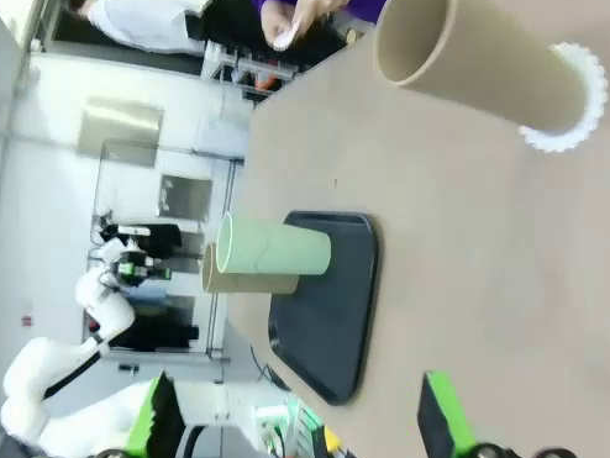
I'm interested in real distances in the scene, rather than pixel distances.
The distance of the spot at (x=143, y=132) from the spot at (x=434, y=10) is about 4.27 m.
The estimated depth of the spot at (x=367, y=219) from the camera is 0.57 m.
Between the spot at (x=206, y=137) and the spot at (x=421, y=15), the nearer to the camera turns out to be the spot at (x=421, y=15).
